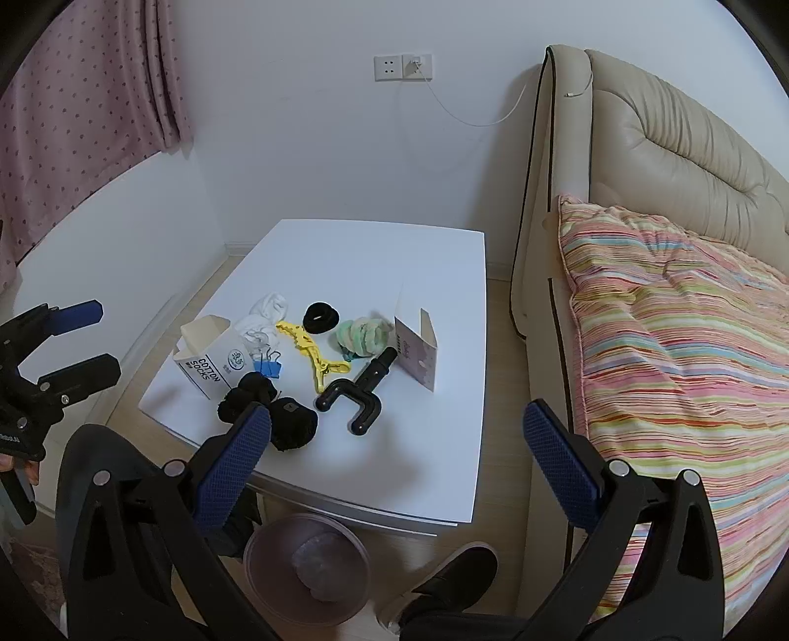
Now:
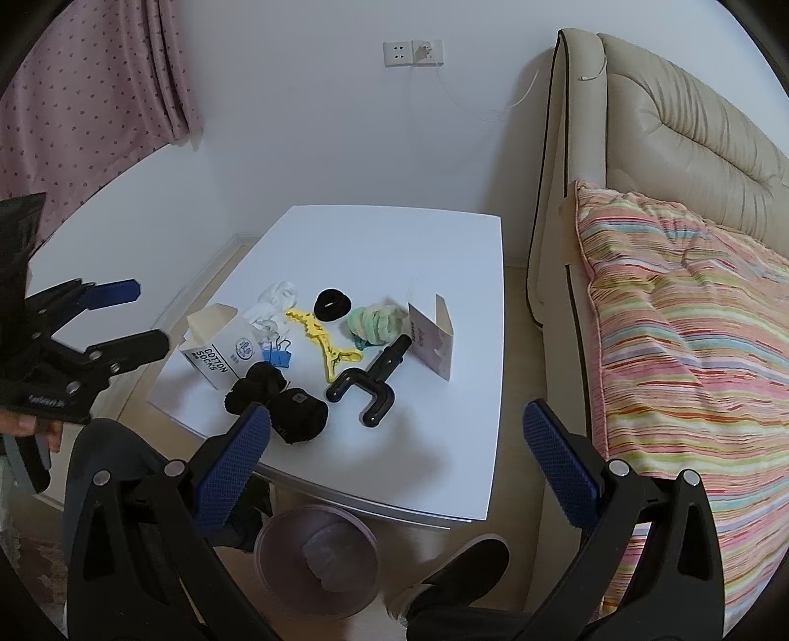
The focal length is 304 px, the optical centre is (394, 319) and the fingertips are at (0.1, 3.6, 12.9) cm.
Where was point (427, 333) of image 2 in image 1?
[412, 345]
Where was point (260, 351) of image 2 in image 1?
[251, 362]
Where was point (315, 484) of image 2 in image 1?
[305, 490]
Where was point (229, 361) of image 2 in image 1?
[221, 371]
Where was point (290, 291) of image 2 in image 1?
[280, 304]
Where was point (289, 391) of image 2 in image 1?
[280, 401]
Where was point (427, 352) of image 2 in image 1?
[412, 364]
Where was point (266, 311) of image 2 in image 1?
[257, 323]
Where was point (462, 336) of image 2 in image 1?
[446, 348]
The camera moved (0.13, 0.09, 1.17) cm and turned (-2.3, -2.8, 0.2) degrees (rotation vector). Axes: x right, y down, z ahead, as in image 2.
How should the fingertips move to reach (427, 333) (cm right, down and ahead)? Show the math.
In image 1: (412, 345)
Lens distortion: small
Corrected for the turn = (412, 345) rotated by (2.3, 2.8, -0.2) degrees = (427, 333)
Parallax in x = 427 - 427 = 0 px, too small to triangulate
Depth by eye: about 22.4 cm
Right of the camera = (x - centre x) * depth / focal length = (427 - 394) * 22.4 / 304 = 2.4 cm
Down from the camera = (y - centre y) * depth / focal length = (333 - 319) * 22.4 / 304 = 1.0 cm
From the fingertips = (right, down, depth) - fingertips = (2.4, 1.0, 22.4) - (0.1, 3.6, 12.9) = (2.3, -2.6, 9.5) cm
If I closed now, would that point be between the fingertips? no
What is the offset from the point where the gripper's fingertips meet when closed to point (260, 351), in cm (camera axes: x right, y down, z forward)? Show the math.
In image 1: (251, 362)
Lens distortion: too large to triangulate
Depth by eye: about 26.0 cm
Right of the camera: about -12.3 cm
Down from the camera: about 2.9 cm
From the fingertips = (right, down, depth) - fingertips = (-12.3, 2.9, 26.0) - (0.1, 3.6, 12.9) = (-12.4, -0.7, 13.1) cm
If I closed now, would that point be between the fingertips? no
